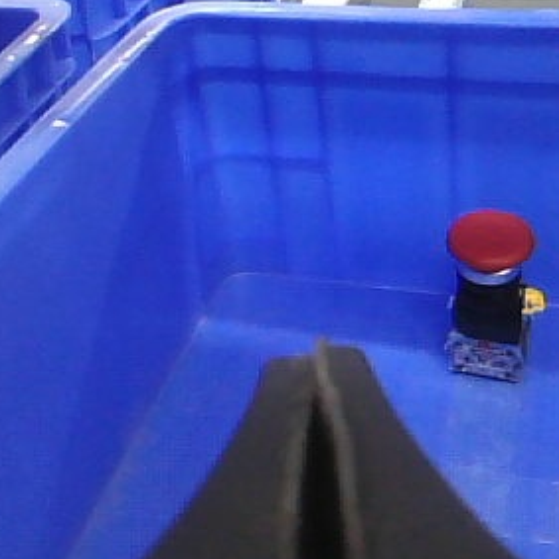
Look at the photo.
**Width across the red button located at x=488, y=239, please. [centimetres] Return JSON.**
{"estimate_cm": 3.6}

